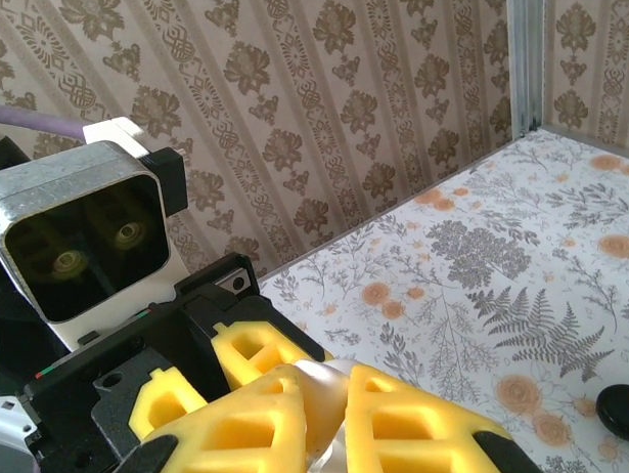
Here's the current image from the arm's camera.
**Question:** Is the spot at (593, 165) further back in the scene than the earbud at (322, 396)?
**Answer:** Yes

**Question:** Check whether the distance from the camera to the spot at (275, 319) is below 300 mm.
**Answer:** Yes

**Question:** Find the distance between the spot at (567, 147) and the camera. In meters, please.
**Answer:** 0.65 m

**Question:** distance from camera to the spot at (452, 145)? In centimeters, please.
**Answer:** 76 cm

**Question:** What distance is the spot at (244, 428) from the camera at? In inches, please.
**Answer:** 3 in

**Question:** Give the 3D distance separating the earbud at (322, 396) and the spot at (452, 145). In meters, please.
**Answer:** 0.75 m

